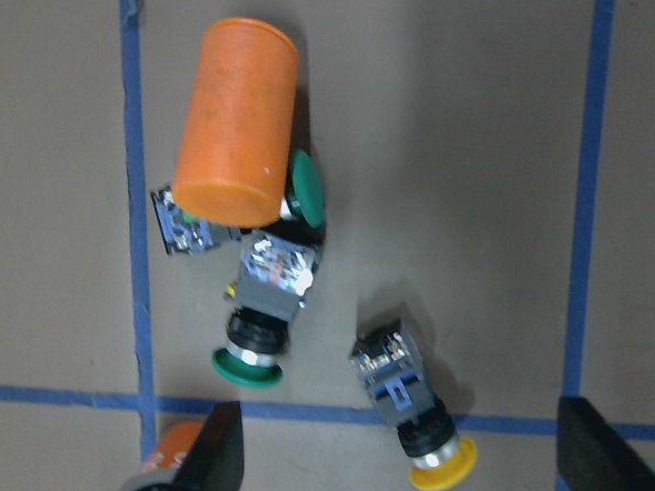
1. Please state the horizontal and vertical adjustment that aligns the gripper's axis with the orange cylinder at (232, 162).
0.062 m left and 0.077 m up
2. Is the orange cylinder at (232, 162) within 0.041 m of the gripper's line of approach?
No
